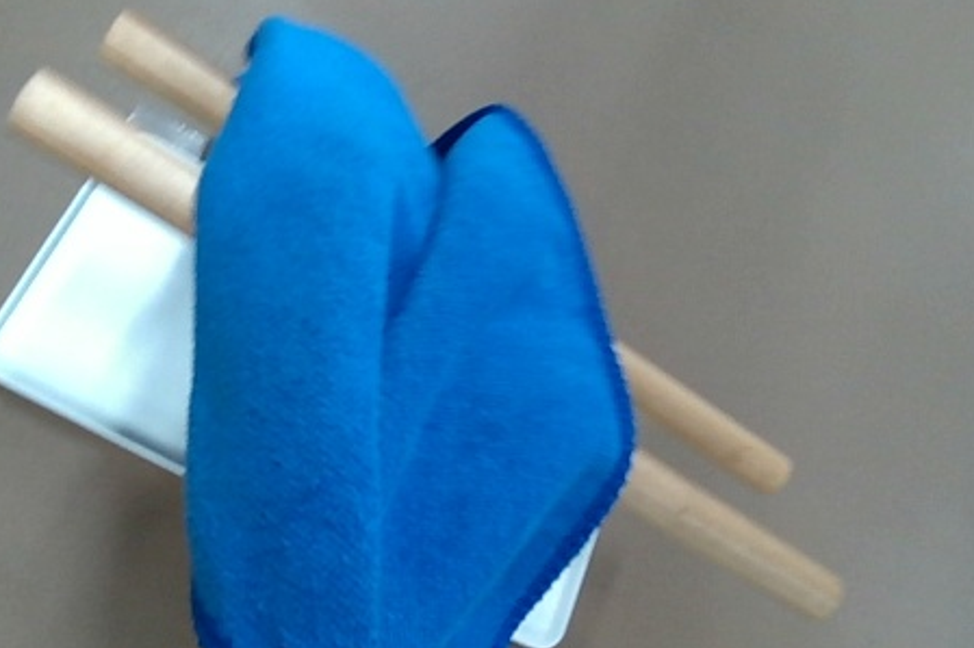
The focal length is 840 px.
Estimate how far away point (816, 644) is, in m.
0.384
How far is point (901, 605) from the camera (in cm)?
40.8
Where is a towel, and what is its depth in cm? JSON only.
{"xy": [411, 432], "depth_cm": 15.1}
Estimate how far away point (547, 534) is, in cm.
15.6
